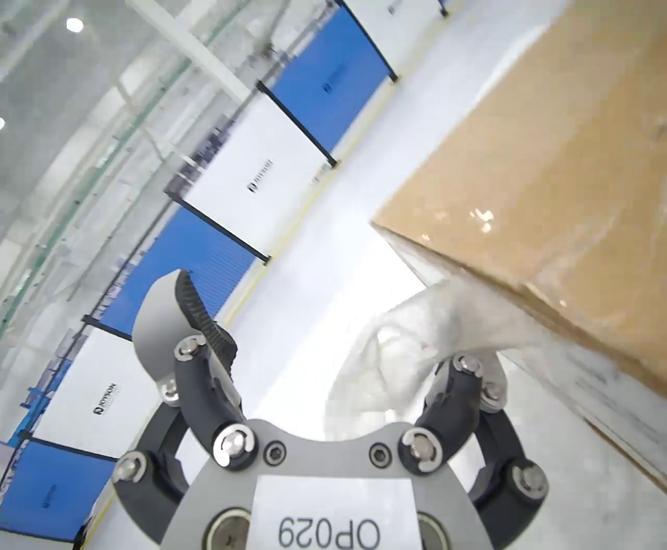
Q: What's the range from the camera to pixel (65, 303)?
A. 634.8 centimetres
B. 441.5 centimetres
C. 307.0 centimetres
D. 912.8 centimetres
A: A. 634.8 centimetres
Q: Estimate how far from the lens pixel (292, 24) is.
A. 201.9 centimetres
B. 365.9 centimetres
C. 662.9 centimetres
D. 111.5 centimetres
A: C. 662.9 centimetres
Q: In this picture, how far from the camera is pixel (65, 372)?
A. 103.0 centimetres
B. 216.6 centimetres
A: B. 216.6 centimetres
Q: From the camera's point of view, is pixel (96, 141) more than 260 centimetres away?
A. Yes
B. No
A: A. Yes
